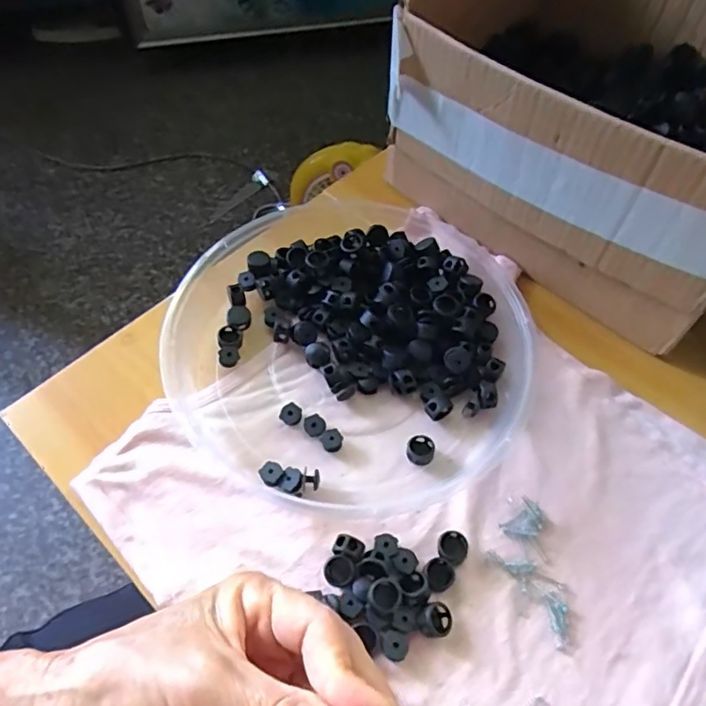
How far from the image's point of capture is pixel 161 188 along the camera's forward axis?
1.203m

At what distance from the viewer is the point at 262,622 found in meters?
0.223

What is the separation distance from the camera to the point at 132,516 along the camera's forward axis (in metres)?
0.326

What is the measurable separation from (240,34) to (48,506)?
1141mm

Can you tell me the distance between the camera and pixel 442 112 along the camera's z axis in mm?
389

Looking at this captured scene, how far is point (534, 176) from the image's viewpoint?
364 mm

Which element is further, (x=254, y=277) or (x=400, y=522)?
(x=254, y=277)

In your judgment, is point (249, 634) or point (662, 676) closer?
point (249, 634)

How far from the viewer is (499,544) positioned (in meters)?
0.325

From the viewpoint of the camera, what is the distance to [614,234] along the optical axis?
0.352 meters

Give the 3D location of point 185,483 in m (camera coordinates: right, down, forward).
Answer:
(-0.101, 0.078, 0.337)

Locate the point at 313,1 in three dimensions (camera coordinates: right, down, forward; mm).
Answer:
(-95, -835, 1330)

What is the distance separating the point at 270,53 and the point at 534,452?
1346 mm

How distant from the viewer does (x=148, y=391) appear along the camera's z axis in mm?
377

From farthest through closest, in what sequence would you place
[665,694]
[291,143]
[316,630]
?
[291,143]
[665,694]
[316,630]

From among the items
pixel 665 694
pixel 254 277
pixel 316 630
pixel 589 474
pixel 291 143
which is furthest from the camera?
pixel 291 143

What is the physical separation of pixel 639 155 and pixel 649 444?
179 mm

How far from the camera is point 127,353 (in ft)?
1.294

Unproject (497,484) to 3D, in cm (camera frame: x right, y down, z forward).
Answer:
(8.9, 8.1, 34.3)

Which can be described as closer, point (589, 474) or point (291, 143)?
point (589, 474)

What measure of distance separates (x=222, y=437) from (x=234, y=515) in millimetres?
53

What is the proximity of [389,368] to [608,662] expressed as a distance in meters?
0.204

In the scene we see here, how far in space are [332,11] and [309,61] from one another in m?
0.124
